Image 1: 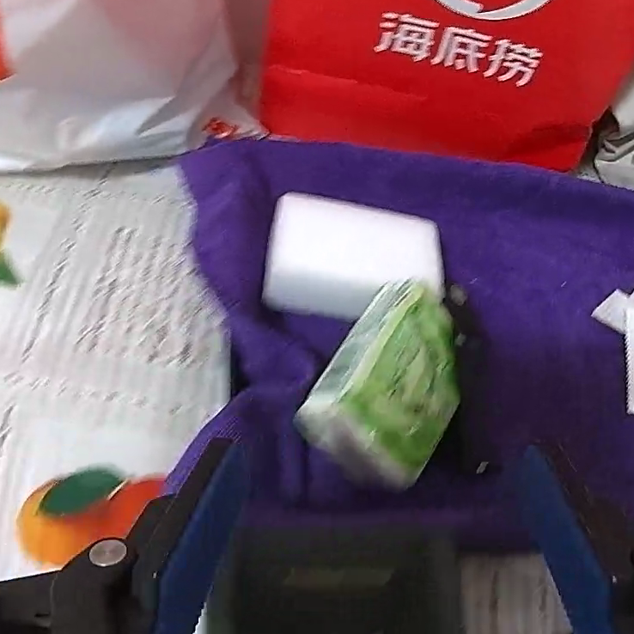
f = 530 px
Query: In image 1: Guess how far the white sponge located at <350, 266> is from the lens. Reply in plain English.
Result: Depth: 9.3 in.
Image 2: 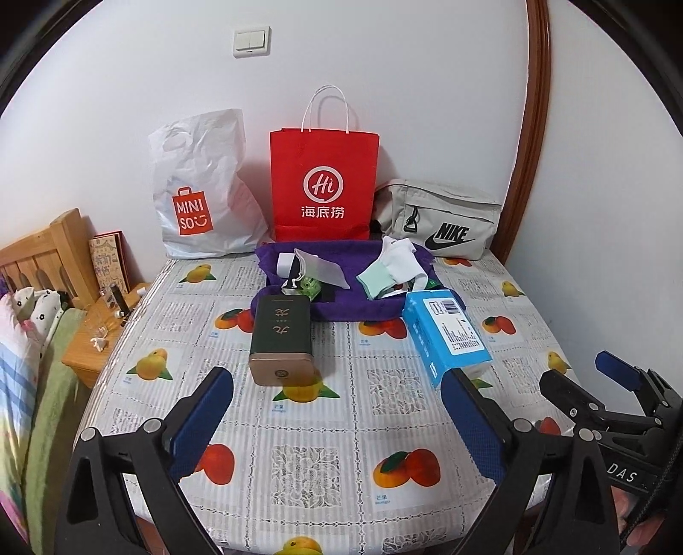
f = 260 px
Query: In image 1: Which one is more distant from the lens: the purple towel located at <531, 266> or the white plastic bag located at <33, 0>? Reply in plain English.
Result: It would be the purple towel.
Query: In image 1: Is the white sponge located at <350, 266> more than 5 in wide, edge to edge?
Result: No
